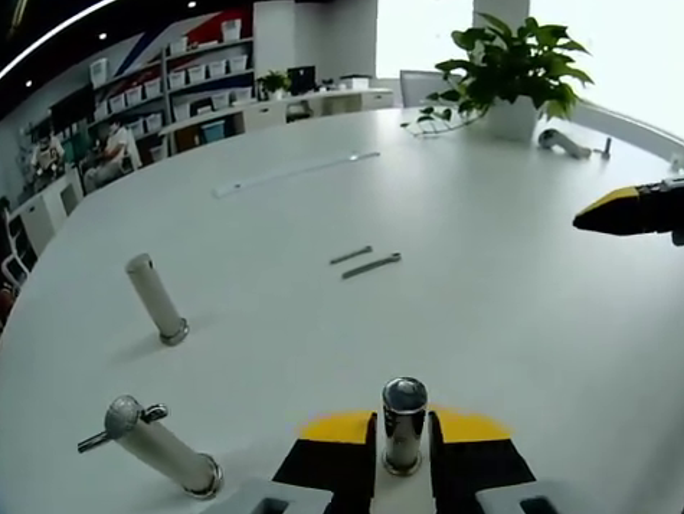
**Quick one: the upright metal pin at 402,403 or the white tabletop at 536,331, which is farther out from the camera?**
The farther one is the white tabletop.

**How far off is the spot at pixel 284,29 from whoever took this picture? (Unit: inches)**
Roughly 160.4 in.

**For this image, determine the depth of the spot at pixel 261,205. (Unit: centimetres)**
About 37.8 cm.

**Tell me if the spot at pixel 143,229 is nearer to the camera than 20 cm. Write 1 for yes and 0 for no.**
0

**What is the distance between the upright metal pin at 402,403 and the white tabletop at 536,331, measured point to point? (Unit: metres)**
Around 0.139 m.

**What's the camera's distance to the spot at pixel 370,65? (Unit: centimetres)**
Maybe 375.4 cm.

